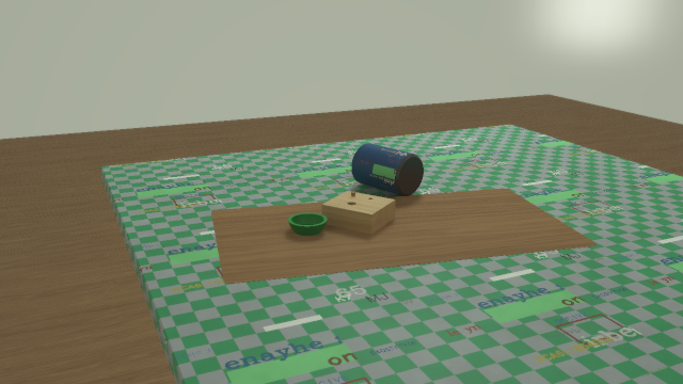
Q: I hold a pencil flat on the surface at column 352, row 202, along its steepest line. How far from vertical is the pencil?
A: 89 degrees.
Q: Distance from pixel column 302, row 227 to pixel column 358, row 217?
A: 8 centimeters.
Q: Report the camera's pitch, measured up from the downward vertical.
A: 72 degrees.
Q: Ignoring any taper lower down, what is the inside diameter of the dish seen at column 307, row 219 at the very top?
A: 5 centimeters.
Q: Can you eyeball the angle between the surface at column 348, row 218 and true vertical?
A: 0 degrees.
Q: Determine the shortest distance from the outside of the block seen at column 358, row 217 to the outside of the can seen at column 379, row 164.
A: 7 centimeters.
